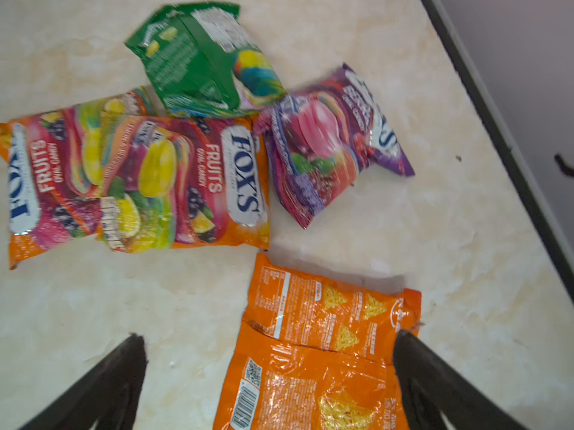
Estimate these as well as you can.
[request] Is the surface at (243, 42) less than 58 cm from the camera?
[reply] Yes.
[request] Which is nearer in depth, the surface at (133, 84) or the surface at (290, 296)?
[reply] surface at (290, 296)
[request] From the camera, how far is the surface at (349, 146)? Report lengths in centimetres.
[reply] 23.6
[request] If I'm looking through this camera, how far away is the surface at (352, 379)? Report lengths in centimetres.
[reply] 21.3
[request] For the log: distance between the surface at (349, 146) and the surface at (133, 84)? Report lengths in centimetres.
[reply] 24.9
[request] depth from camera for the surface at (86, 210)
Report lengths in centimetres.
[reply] 21.4
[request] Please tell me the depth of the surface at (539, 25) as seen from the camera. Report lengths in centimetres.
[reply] 28.8
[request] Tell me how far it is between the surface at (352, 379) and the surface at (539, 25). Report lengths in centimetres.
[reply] 39.2
